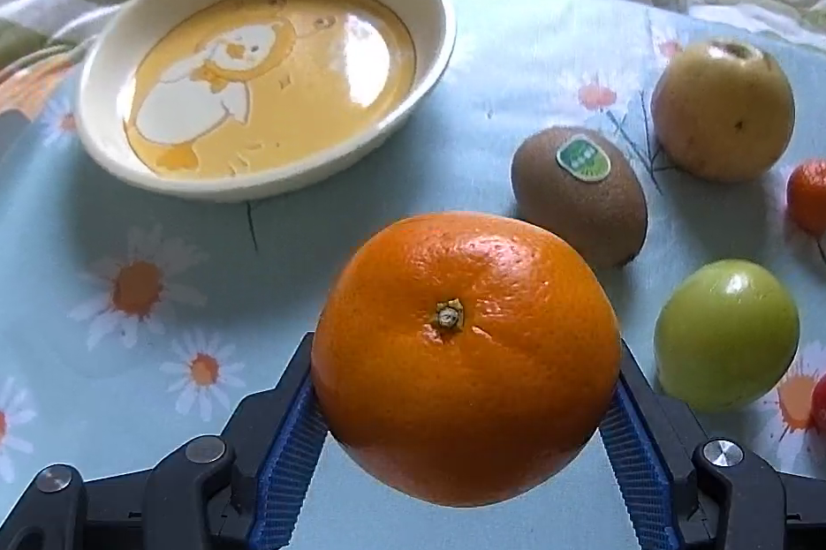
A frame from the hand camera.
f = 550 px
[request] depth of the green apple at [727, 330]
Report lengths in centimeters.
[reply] 15.6 cm.
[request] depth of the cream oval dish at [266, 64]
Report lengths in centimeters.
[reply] 27.2 cm.
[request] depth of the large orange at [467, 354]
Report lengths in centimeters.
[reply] 8.0 cm.
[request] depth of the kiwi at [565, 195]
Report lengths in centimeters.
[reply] 20.3 cm.
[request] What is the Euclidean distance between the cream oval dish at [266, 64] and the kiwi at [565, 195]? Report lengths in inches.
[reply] 6.9 in.
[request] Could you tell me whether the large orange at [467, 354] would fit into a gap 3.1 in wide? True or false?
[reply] True.
